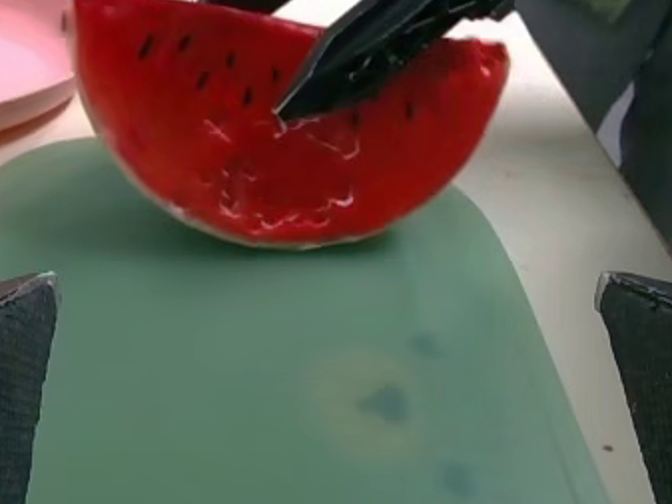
Input: what is distance of point (168, 271) to the camera
(in m)
Output: approx. 0.272 metres
Input: Tell me the distance from the viewpoint to point (232, 281). (in m)
Output: approx. 0.273 metres
Input: Hey, which is nearer the camera, point (389, 246) or point (6, 30)?
Output: point (389, 246)
Input: How far apart are point (168, 271) and point (497, 393) in real space, point to point? (in m)
Output: approx. 0.116 metres
Input: If I'm looking through this camera, how far away is point (226, 449)? (in m)
Output: approx. 0.215 metres
Input: Tell me the distance from the viewpoint to point (497, 393). (in m)
Output: approx. 0.249 metres
Input: From this vantage point, how far off is point (324, 132)? (in m)
Output: approx. 0.272 metres
